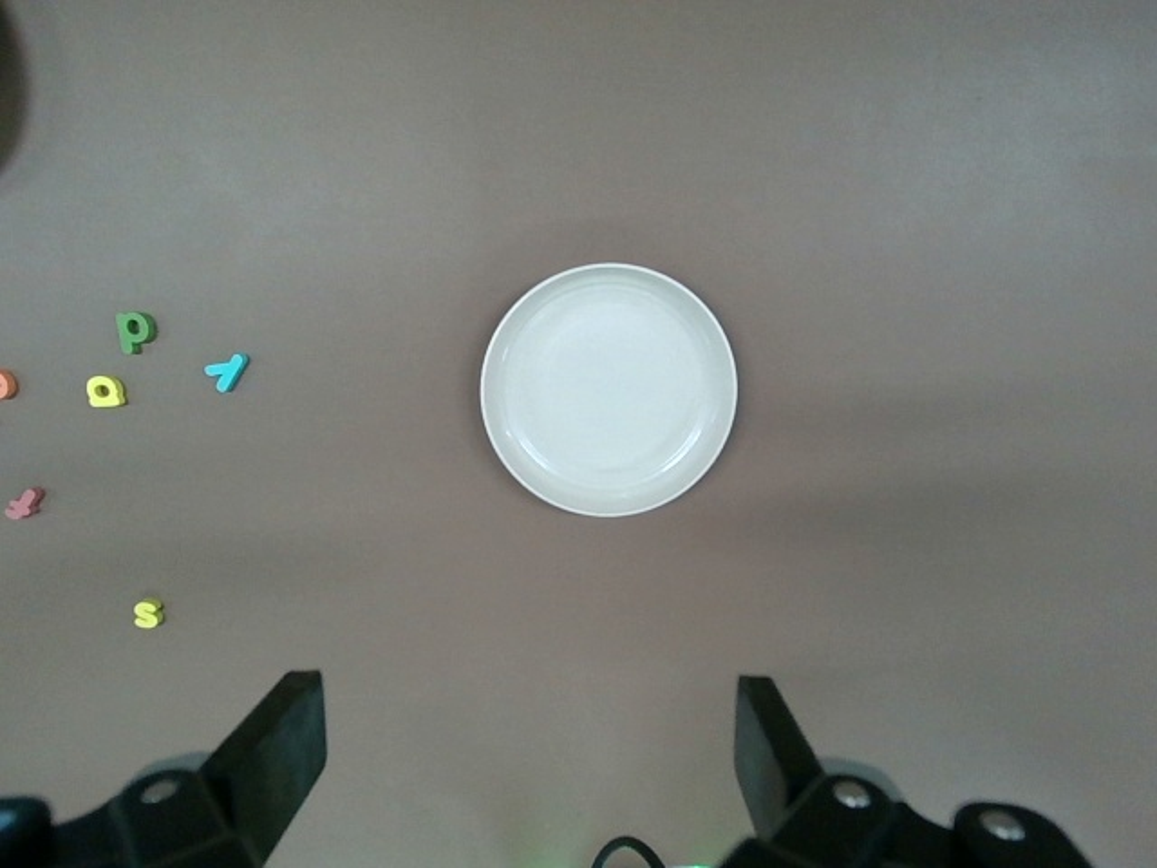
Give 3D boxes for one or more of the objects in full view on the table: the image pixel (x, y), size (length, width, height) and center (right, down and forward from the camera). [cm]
white plate: [608, 389]; [19.5, 19.3, 1.7]; [2.4, -3.3, 55.7] cm

